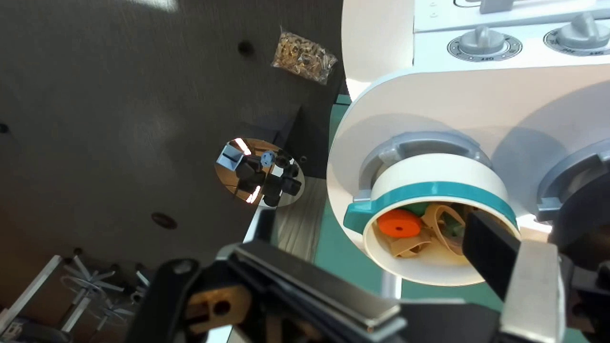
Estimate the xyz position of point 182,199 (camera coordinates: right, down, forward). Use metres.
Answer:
(-0.887, 0.191, 2.502)

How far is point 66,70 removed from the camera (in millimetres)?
1924

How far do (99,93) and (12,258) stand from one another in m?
3.34

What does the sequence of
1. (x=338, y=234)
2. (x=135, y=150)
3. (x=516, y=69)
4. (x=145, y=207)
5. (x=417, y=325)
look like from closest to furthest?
(x=417, y=325) → (x=516, y=69) → (x=338, y=234) → (x=135, y=150) → (x=145, y=207)

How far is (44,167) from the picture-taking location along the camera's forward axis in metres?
2.61

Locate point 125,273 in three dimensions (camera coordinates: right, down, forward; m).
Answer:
(-1.866, 1.037, 3.605)

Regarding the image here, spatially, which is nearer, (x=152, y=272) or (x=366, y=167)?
(x=366, y=167)

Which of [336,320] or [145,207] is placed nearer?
[336,320]

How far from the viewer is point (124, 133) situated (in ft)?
7.10

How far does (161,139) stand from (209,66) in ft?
2.19

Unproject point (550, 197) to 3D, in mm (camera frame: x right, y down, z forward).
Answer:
(223, 23, 320)

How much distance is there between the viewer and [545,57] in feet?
0.85

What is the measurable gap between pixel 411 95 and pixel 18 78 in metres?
2.54

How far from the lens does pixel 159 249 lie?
10.158 feet

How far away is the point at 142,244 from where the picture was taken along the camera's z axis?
3.11m

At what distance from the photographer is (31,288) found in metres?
3.58

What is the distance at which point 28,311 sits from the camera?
12.445ft

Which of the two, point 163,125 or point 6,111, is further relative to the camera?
point 6,111

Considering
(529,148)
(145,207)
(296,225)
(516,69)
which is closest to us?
(516,69)

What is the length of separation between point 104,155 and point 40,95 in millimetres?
488

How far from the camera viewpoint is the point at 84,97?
2030 mm

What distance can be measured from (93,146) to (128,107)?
1.757ft

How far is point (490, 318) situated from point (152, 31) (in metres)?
1.88
